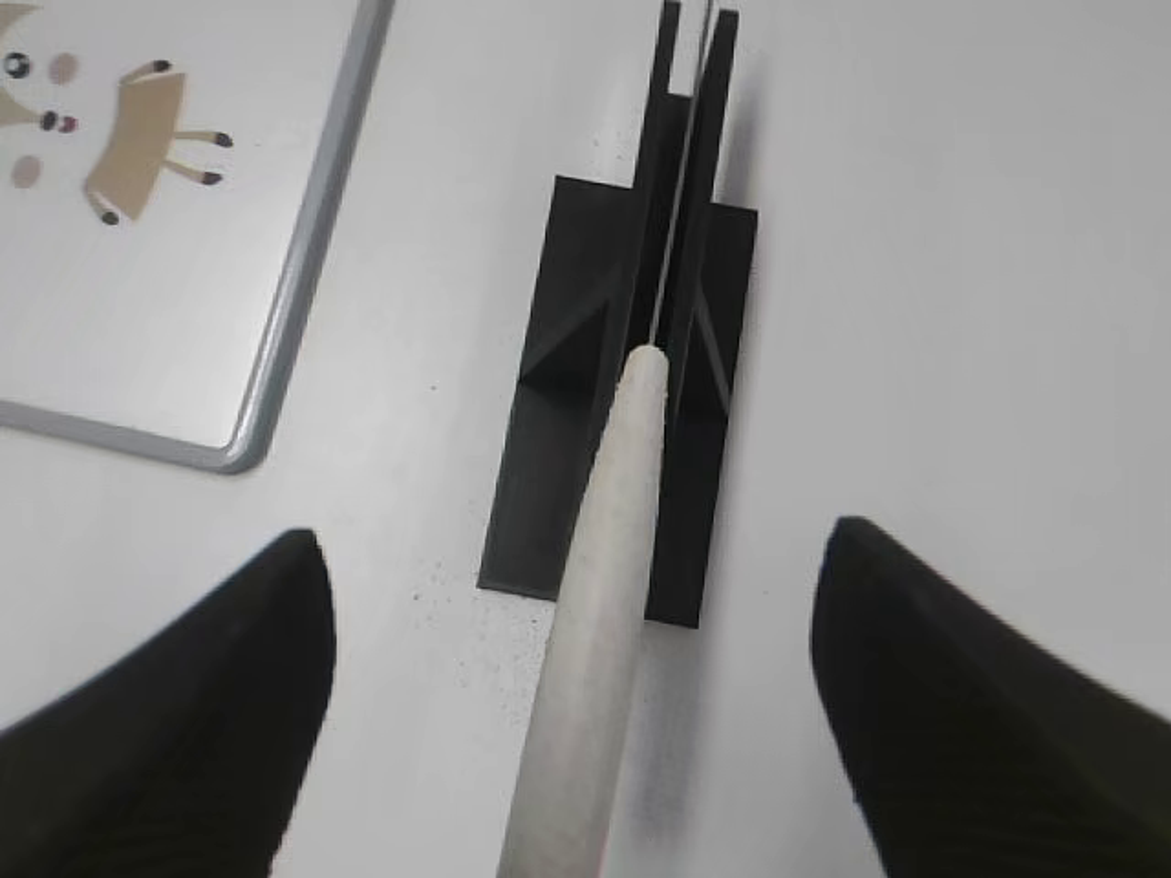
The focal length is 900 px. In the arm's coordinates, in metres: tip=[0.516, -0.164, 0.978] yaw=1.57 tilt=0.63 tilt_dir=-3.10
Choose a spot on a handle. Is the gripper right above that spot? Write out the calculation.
Handle: at (604, 604)
Where the gripper would land: (585, 591)
Error right in the image ~ 0.004 m
Error up in the image ~ -0.002 m
Image right, in the arm's axes = (cos(yaw), sin(yaw)) = (cos(1.57), sin(1.57)) = (0.001, 1.000)
Image up, in the arm's axes = (-sin(yaw), cos(yaw)) = (-1.000, 0.001)
Move = error right * image right + error up * image up = 0.004 * (0.001, 1.000) + (-0.002) * (-1.000, 0.001) = (0.002, 0.004) m
Target = tip + move = (0.516, -0.164) + (0.002, 0.004) = (0.518, -0.160) m
Distance to move = sqrt(0.002**2 + 0.004**2) = 0.004 m
Lined up (within 0.02 m)? 0.004 < 0.02, so yes
